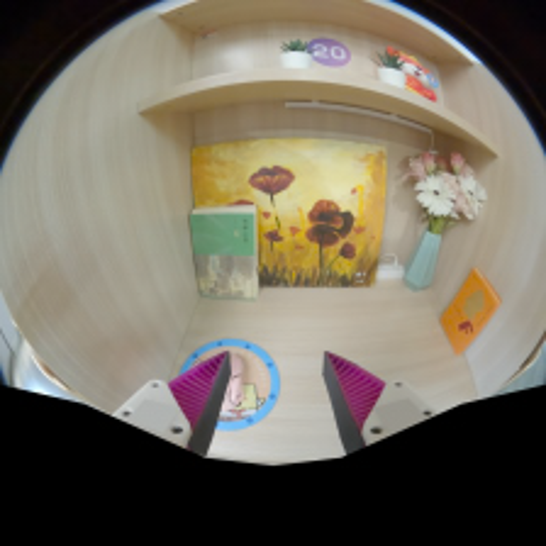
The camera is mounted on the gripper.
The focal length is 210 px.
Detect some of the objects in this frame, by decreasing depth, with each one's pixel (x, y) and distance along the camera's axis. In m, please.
white power strip: [393, 269], 0.605 m
green book: [223, 237], 0.508 m
light blue vase: [420, 266], 0.501 m
yellow flower painting: [320, 203], 0.492 m

